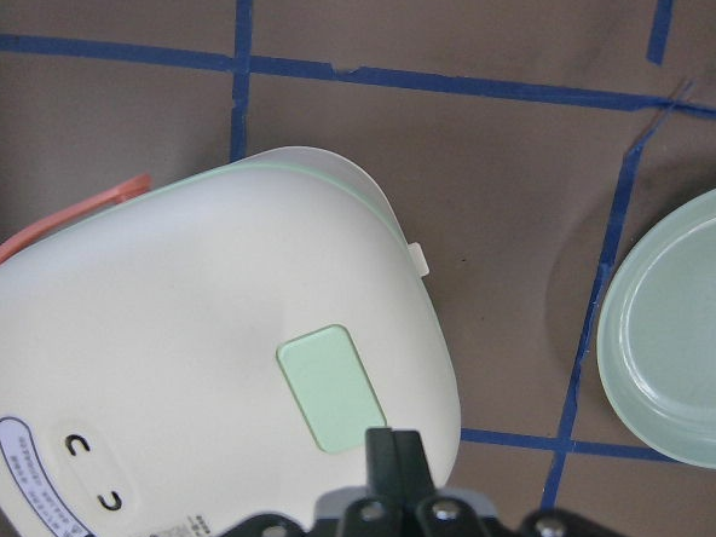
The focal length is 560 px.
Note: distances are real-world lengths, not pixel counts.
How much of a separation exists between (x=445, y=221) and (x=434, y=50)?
0.10 meters

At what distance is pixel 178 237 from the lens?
184mm

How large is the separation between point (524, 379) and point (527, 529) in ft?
0.98

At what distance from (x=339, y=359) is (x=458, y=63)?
0.724ft

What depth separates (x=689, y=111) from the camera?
13.25 inches

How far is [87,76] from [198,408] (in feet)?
0.82

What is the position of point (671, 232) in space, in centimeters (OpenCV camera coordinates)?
(19.1, -2.2, 34.1)

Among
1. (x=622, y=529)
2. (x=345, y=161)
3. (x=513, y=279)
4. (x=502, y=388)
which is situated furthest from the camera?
(x=622, y=529)

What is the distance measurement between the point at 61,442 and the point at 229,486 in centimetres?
6.1

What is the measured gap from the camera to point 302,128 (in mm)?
346

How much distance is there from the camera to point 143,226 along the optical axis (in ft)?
0.61

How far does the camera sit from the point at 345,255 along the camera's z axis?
0.610 feet

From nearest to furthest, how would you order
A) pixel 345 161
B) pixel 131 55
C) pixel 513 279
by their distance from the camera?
pixel 345 161, pixel 131 55, pixel 513 279

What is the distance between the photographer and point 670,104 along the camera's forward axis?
336mm

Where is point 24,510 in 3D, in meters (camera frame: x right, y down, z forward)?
(-0.123, 0.090, 0.206)

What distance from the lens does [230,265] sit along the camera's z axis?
0.598ft

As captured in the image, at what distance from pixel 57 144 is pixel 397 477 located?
326 millimetres

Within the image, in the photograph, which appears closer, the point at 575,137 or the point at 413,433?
the point at 413,433

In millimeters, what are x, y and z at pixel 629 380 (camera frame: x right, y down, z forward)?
(180, 74, 372)

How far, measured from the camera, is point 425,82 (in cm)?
33.6

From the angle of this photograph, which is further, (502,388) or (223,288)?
(502,388)

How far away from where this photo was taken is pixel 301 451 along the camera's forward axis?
0.20 metres

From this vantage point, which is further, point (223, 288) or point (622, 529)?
point (622, 529)
